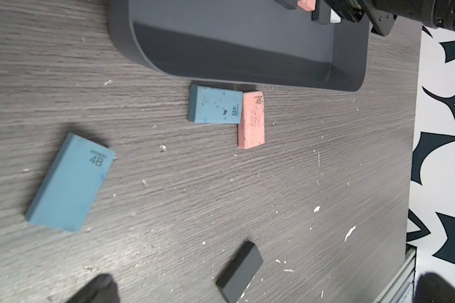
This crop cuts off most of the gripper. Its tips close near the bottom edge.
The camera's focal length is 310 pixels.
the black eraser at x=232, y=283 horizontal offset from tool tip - left: 2.3 cm
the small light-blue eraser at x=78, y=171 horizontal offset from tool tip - left: 9.6 cm
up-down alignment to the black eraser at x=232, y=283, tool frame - down: 14.6 cm
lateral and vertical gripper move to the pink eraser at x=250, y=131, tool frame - left: 0.8 cm, down: 4.0 cm
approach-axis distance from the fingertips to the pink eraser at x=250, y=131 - 16.7 cm
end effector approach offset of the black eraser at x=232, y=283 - 11.1 cm
